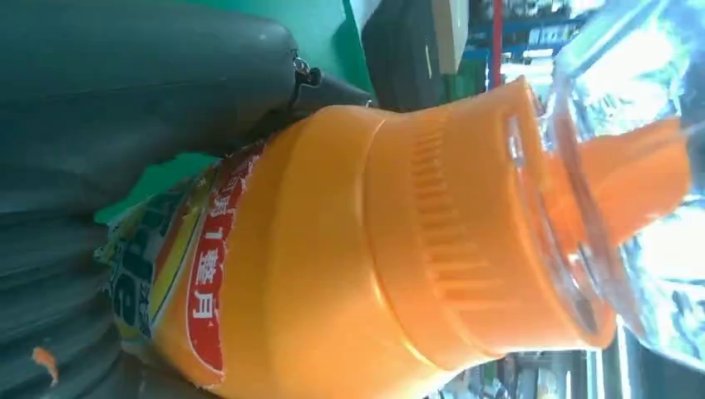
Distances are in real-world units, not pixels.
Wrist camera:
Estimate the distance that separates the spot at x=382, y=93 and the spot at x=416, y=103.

75 millimeters

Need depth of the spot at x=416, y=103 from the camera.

730 millimeters

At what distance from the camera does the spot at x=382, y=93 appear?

722 millimeters

